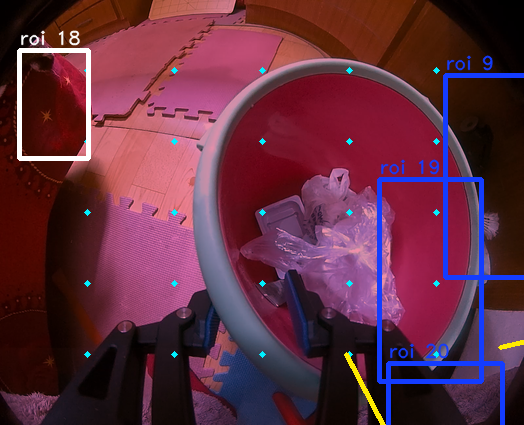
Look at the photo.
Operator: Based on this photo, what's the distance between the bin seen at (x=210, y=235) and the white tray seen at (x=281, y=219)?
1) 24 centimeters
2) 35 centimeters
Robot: 1
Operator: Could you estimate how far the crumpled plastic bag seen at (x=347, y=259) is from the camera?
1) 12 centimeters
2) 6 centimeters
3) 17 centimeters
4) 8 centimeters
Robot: 3
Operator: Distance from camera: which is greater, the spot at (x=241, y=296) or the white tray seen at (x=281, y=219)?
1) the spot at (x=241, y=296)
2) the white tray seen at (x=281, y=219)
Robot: 2
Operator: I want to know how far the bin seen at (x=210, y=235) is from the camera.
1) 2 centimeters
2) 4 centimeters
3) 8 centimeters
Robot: 3
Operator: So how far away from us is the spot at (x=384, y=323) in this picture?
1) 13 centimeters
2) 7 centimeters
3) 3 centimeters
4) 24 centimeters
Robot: 2
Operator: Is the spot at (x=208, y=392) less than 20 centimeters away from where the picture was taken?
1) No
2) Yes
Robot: 1
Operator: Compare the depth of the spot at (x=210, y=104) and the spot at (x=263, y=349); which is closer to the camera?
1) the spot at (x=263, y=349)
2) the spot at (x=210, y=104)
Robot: 1
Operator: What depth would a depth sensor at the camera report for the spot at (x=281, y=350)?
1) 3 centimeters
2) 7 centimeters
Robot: 2
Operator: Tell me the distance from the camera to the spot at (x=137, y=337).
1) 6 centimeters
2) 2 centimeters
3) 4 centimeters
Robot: 1
